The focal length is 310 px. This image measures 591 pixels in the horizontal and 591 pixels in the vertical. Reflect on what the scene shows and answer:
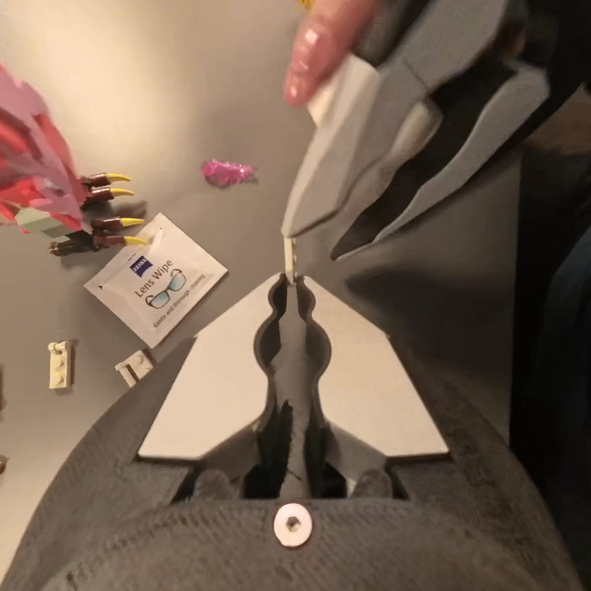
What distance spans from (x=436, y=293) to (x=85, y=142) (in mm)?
213

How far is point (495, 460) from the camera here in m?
0.06

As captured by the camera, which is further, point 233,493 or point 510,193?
point 510,193

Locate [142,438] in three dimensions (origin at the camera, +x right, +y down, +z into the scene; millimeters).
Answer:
(-33, 31, 66)

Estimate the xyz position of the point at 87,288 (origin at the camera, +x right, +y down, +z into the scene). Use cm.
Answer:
(-10.8, -0.3, 16.3)

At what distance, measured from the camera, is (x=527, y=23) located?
4.19 inches

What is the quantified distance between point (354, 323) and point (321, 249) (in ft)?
0.25

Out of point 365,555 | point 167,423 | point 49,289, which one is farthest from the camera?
point 49,289

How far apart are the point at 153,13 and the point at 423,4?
0.642ft

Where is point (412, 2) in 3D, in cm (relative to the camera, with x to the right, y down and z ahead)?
(2.9, -7.3, 8.3)

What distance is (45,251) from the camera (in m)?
0.17

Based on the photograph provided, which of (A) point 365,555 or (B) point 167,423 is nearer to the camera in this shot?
(A) point 365,555

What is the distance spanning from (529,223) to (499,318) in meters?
0.13

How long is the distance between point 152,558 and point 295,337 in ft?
0.39

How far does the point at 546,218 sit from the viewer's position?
0.25 meters

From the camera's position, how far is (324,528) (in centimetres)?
4.8

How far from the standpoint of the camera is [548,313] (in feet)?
0.70

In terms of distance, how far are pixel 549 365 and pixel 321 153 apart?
0.667 ft

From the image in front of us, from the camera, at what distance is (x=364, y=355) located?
0.291 feet

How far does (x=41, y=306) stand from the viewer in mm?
163

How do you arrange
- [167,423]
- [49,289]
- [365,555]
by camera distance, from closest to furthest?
[365,555]
[167,423]
[49,289]

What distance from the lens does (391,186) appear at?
0.458 ft

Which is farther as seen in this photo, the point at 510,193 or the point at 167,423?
the point at 510,193
